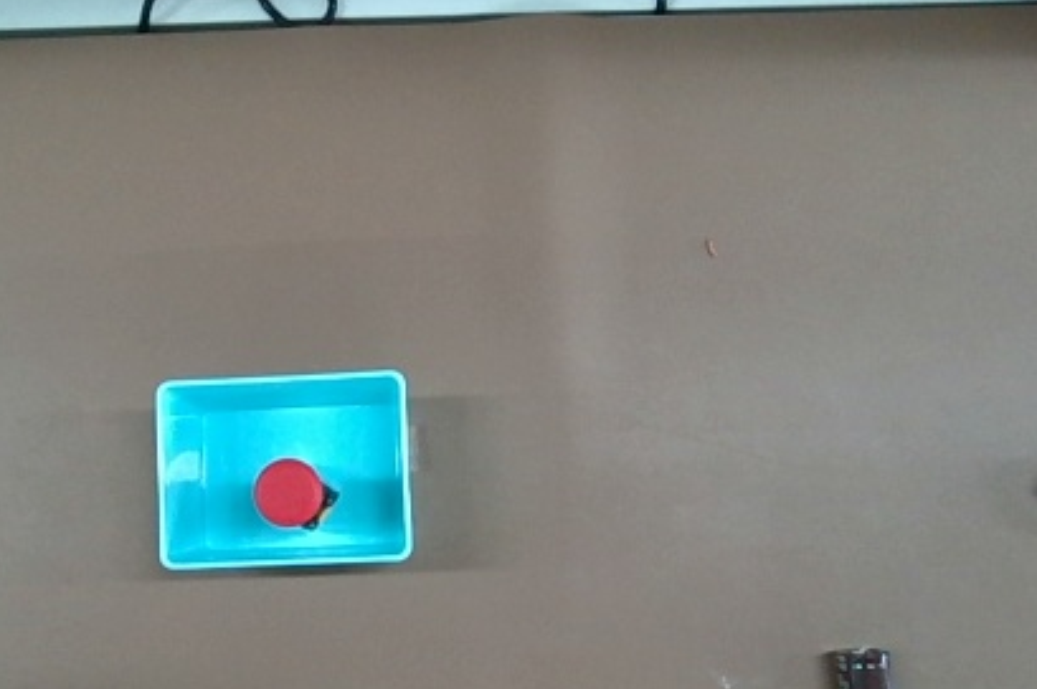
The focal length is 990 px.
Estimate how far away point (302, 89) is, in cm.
64.4
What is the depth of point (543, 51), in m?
0.638
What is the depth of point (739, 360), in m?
0.619
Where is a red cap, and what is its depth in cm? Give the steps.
Position in the image: (287, 492)
Edge pixels: (254, 492), (325, 492)
Size in the image = 325 - 254 = 71 px
True size ~ 4.0 cm
Distance from the camera = focal length * true size / size in the image = 990 * 4.0 / 71 = 55.8 cm
